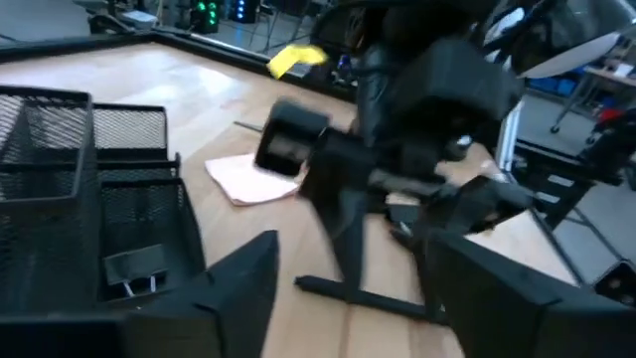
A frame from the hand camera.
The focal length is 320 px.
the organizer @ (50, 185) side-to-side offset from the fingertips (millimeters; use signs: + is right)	-172
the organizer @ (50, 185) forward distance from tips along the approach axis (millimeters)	81
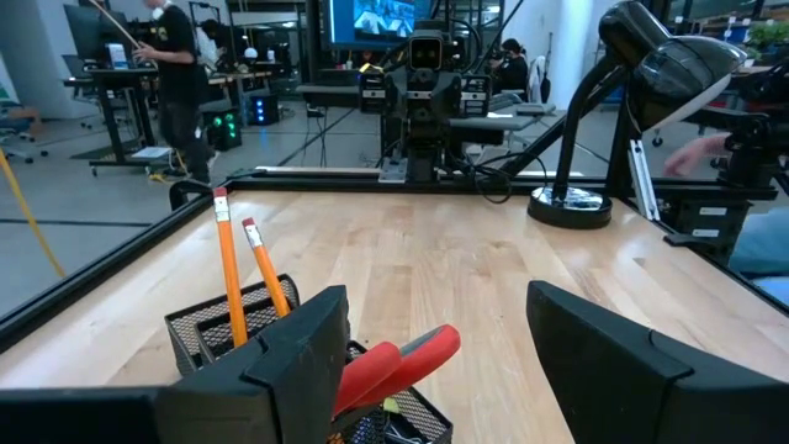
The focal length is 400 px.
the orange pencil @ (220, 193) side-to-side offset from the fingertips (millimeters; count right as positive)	-119
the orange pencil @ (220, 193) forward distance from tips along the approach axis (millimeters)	138
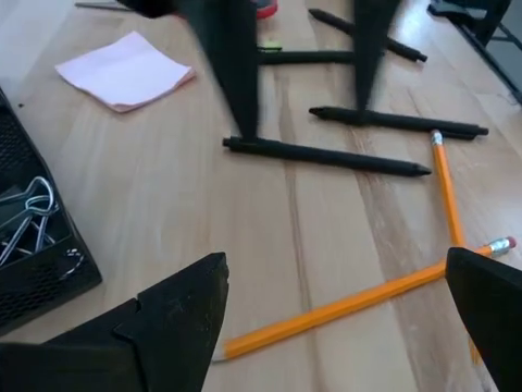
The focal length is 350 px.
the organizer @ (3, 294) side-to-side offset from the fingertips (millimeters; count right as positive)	-127
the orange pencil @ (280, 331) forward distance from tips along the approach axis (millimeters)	34
